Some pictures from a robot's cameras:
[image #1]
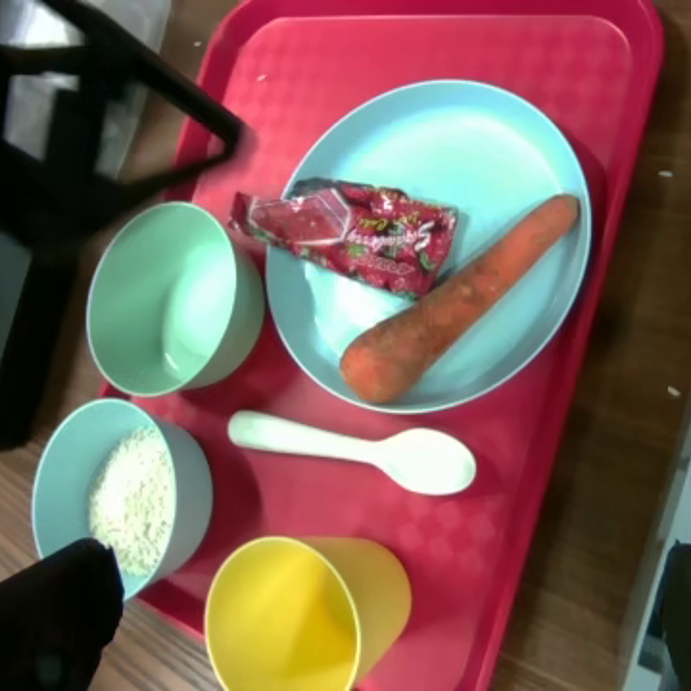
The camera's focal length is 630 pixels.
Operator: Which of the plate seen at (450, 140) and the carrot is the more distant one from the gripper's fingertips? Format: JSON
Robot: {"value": "plate"}
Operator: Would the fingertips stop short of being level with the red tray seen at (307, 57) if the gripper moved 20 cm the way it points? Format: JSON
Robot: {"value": true}
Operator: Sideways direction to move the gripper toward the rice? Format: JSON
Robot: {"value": "left"}
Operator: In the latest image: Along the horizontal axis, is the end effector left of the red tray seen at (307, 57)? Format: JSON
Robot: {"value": false}
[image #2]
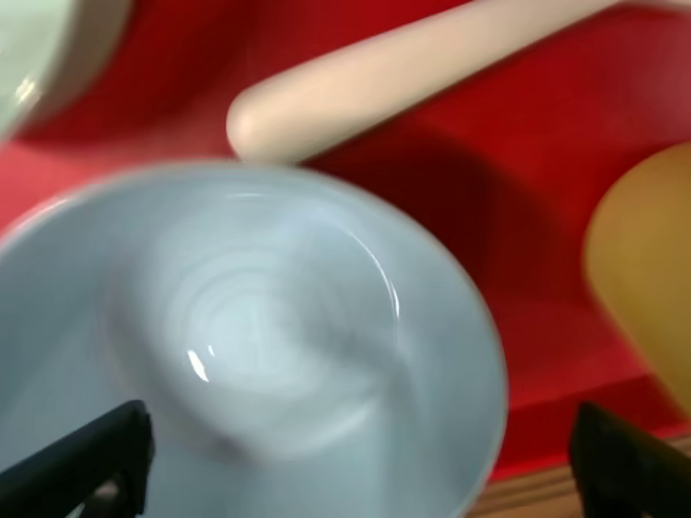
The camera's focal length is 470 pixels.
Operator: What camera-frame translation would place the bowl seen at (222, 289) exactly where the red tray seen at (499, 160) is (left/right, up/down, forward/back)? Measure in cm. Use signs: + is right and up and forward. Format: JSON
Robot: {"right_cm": 8.0, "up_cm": 3.7, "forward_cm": -0.1}
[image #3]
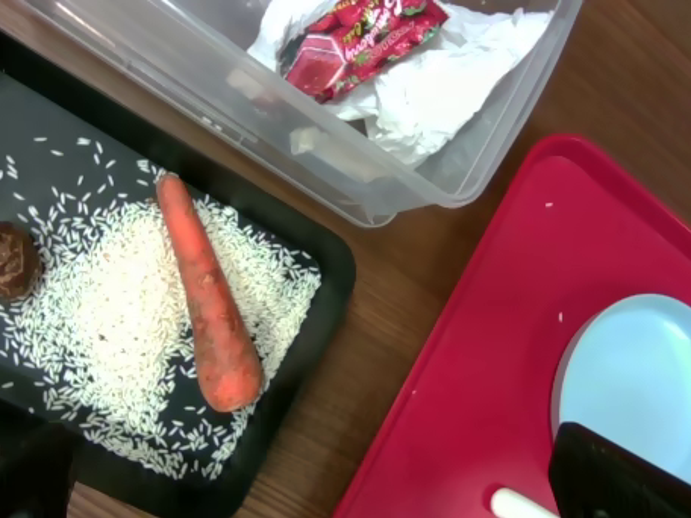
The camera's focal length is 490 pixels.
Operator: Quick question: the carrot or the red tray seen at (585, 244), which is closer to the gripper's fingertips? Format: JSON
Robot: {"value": "carrot"}
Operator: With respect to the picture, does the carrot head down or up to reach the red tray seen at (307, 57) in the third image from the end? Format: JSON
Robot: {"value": "up"}
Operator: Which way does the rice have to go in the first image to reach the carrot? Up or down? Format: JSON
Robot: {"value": "up"}
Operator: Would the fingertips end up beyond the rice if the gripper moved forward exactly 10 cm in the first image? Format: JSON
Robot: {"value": false}
